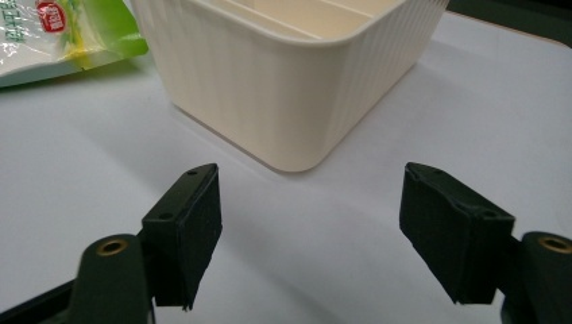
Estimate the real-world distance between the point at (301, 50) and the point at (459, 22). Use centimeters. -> About 37.4 cm.
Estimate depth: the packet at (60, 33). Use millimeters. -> Maybe 229 mm.
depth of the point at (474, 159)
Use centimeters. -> Around 21.6 cm.
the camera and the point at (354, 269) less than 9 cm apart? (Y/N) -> N
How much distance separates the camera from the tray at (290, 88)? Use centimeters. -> I'd estimate 13.7 cm.
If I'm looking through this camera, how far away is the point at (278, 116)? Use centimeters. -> Estimated at 15.3 cm.
